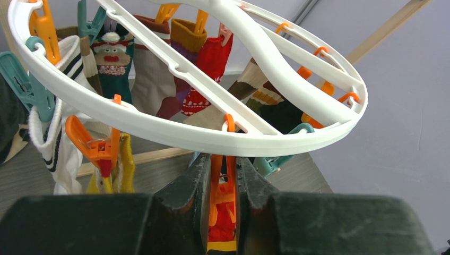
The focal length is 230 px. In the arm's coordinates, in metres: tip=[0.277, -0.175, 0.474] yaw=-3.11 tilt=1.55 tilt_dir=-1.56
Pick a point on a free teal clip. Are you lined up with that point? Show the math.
Free teal clip: at (89, 27)
Going straight down, the gripper lands at: (221, 156)
Gap right in the image ≈ -0.139 m
Gap up in the image ≈ 0.187 m
Image right, in the arm's axes = (cos(yaw), sin(yaw)) = (cos(-3.11), sin(-3.11)) = (-1.000, -0.032)
Image up, in the arm's axes = (-sin(yaw), cos(yaw)) = (0.032, -1.000)
Move = gap right × image right + gap up × image up = -0.139 × (-1.000, -0.032) + 0.187 × (0.032, -1.000) = (0.145, -0.183) m
New position = tip + move = (0.277, -0.175) + (0.145, -0.183) = (0.422, -0.358) m
Distance to move = √(0.145² + (-0.183)²) = 0.233 m
Lined up (within 0.02 m)? 0.233 ≥ 0.02, so no
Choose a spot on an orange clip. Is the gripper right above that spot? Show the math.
Orange clip: at (42, 29)
Going straight down, the gripper lands at: (221, 156)
Gap right in the image ≈ -0.149 m
Gap up in the image ≈ 0.108 m
Image right, in the arm's axes = (cos(yaw), sin(yaw)) = (cos(-3.11), sin(-3.11)) = (-1.000, -0.032)
Image up, in the arm's axes = (-sin(yaw), cos(yaw)) = (0.032, -1.000)
Move = gap right × image right + gap up × image up = -0.149 × (-1.000, -0.032) + 0.108 × (0.032, -1.000) = (0.152, -0.103) m
New position = tip + move = (0.277, -0.175) + (0.152, -0.103) = (0.429, -0.278) m
Distance to move = √(0.152² + (-0.103)²) = 0.184 m
Lined up (within 0.02 m)? 0.184 ≥ 0.02, so no
